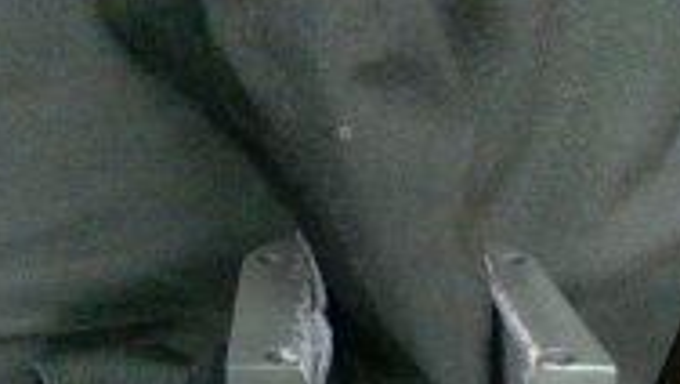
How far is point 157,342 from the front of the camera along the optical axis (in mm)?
112

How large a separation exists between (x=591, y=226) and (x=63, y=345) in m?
0.076

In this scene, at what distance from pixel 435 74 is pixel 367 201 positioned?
1.5cm

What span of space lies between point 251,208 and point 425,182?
0.108 ft

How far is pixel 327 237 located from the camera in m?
0.086

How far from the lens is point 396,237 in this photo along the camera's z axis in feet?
0.269

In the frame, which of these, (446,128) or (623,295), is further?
(623,295)

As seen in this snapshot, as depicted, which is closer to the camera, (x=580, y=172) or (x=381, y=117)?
(x=381, y=117)

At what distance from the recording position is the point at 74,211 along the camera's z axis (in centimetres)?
10.5

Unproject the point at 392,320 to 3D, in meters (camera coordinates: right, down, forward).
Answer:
(0.006, 0.014, 0.083)

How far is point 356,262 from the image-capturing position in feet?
0.277

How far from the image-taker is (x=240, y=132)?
97 mm

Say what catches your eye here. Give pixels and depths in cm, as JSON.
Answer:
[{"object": "plain black cloth", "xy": [363, 52], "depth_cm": 8.0}]

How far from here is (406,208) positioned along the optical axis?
82 millimetres

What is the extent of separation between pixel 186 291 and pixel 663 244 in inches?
2.66

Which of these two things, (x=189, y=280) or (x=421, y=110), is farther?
(x=189, y=280)

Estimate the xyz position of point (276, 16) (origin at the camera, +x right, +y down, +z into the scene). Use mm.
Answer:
(-6, -18, 80)

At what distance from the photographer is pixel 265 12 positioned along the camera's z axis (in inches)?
3.17
